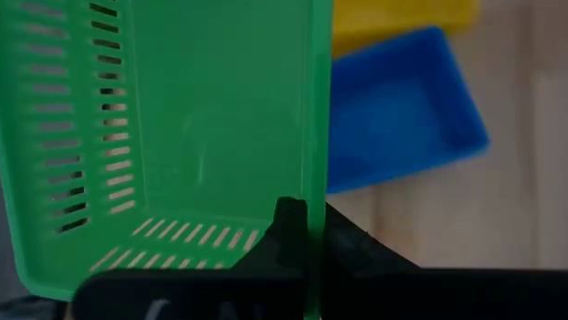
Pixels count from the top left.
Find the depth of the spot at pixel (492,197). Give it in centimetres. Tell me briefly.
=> Estimated at 28.5 cm.
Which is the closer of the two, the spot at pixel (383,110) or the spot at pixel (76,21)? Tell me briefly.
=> The spot at pixel (76,21), I think.
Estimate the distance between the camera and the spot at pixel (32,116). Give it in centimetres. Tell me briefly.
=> Close to 13.7 cm.
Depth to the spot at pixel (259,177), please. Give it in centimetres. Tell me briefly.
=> About 17.1 cm from the camera.
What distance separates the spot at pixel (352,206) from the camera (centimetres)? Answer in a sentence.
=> It's 32.0 cm away.
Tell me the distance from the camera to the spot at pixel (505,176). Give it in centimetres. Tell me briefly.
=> 28.7 cm, roughly.
